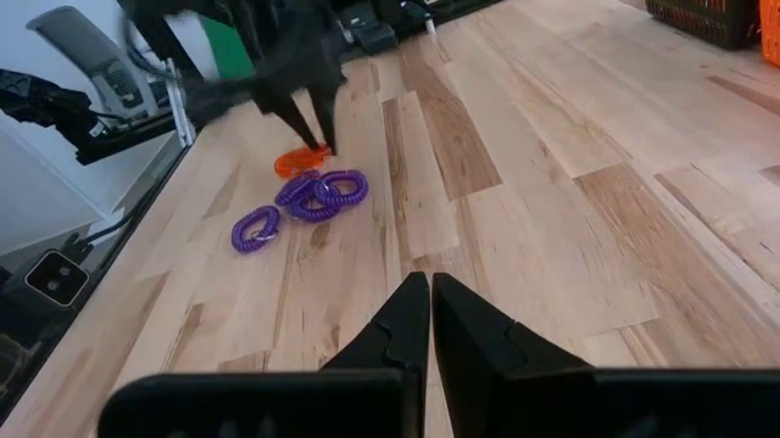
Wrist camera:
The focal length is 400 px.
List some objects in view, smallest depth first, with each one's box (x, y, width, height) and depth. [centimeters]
1. purple spiral coil: [313, 170, 56, 38], 34.9 cm
2. purple spiral coil: [232, 206, 48, 47], 35.1 cm
3. purple spiral coil: [288, 190, 52, 33], 35.2 cm
4. purple spiral coil: [274, 169, 45, 38], 36.5 cm
5. gray office chair: [27, 6, 140, 113], 62.3 cm

